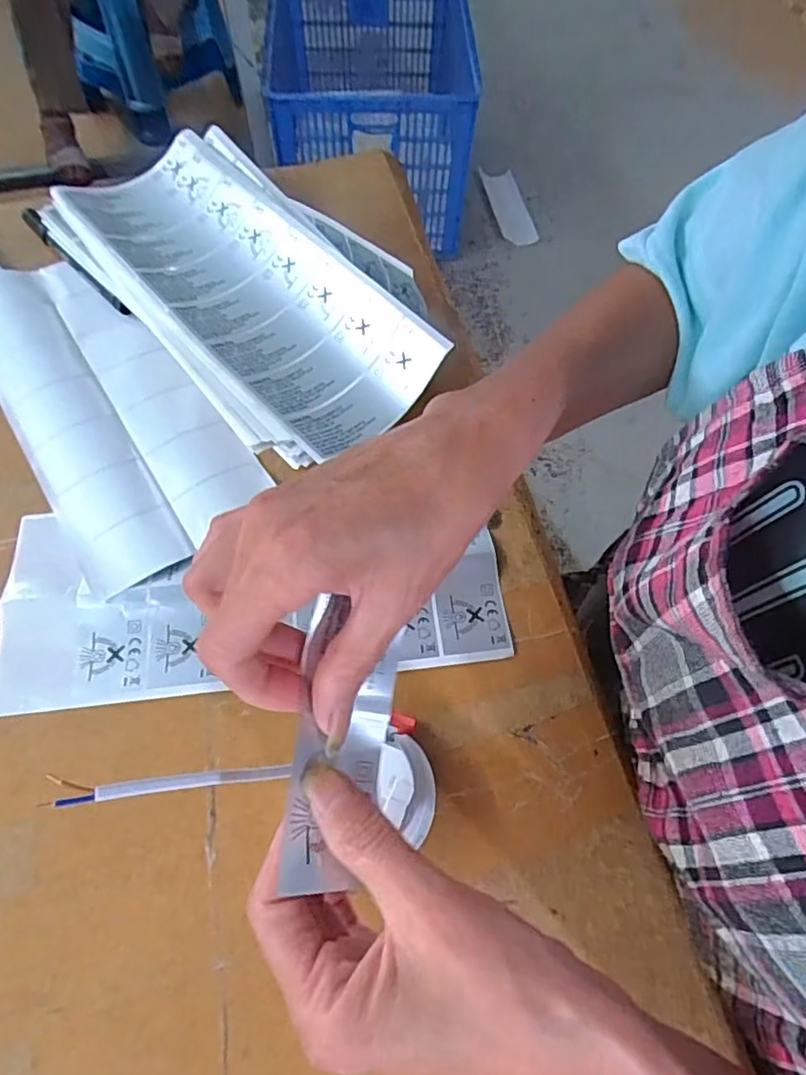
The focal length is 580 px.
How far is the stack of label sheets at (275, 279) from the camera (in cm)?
42.9
